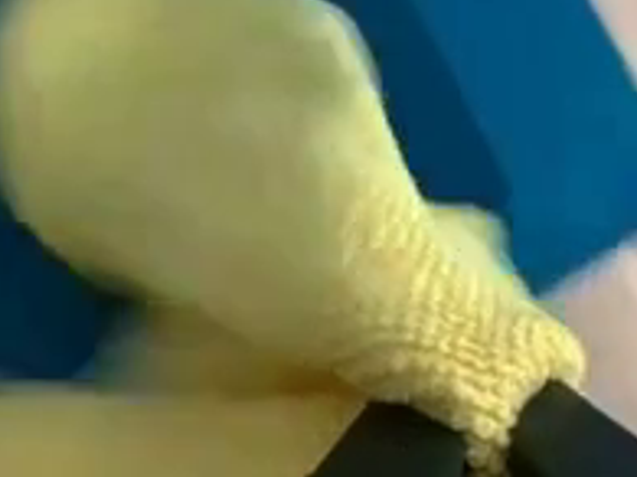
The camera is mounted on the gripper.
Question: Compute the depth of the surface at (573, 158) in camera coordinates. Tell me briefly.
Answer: Maybe 11.7 inches.

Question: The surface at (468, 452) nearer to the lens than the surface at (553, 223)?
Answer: yes

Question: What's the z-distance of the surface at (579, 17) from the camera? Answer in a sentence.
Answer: It's roughly 10.6 inches from the lens.

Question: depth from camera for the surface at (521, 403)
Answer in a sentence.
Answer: The surface at (521, 403) sits about 3.6 inches away.

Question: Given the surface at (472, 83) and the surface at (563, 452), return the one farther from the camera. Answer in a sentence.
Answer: It would be the surface at (472, 83).

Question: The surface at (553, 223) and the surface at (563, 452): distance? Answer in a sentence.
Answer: I get 8.8 inches.

